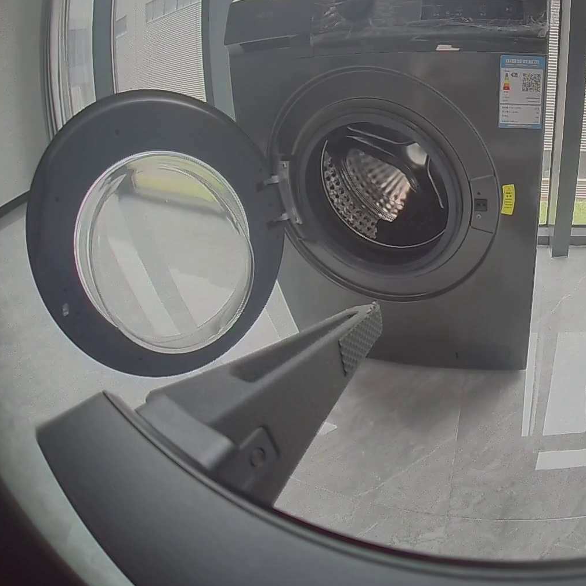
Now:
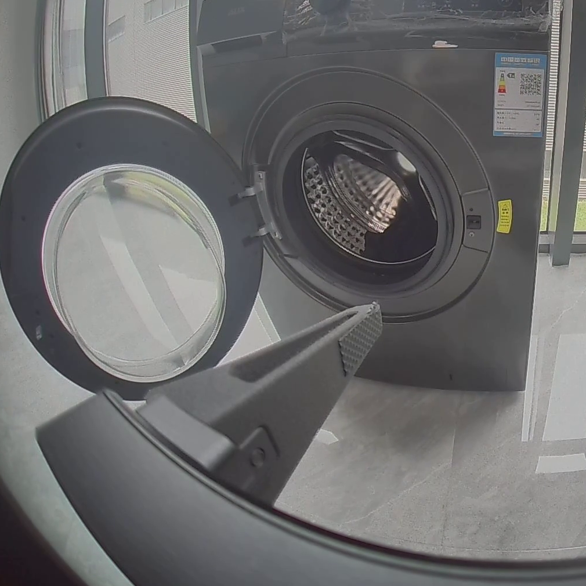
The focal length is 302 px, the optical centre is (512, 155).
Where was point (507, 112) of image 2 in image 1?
[511, 106]
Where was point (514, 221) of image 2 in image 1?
[516, 204]
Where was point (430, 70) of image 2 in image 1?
[436, 70]
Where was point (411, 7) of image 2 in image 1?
[427, 15]
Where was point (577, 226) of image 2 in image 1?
[576, 221]
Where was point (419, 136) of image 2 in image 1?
[432, 126]
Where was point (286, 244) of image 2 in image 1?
[306, 229]
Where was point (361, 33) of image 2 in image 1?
[383, 37]
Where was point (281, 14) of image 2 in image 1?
[308, 18]
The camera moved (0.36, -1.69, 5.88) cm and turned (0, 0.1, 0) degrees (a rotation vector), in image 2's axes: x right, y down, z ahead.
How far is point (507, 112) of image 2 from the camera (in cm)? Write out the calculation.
In image 1: (511, 106)
Lens distortion: small
With the camera's turn undone = (511, 106) rotated by (0, -0.1, 0) degrees = (510, 106)
Disparity in y = 106 - 112 = -6 px, too small to triangulate
Estimated depth ≈ 39.7 cm
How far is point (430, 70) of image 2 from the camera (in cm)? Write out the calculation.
In image 1: (436, 70)
Lens distortion: small
With the camera's turn undone = (436, 70) rotated by (0, -0.1, 0) degrees = (435, 70)
Disparity in x = 435 - 430 = 5 px, too small to triangulate
Estimated depth ≈ 37.9 cm
